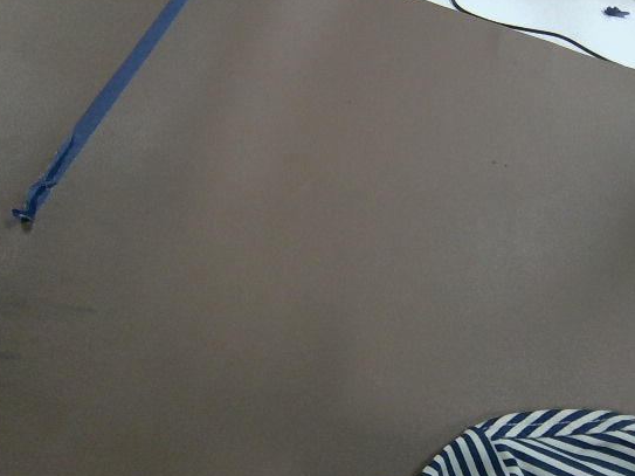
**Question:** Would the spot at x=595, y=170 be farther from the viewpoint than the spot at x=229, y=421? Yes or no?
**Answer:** yes

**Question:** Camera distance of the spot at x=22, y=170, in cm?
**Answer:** Close to 26.5 cm.

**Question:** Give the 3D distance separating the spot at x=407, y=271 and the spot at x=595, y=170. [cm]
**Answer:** Around 14.4 cm, point to point.

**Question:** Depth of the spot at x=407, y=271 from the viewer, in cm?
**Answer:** It's about 26.5 cm away.

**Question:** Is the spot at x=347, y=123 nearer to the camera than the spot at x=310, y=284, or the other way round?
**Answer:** The spot at x=310, y=284 is nearer.

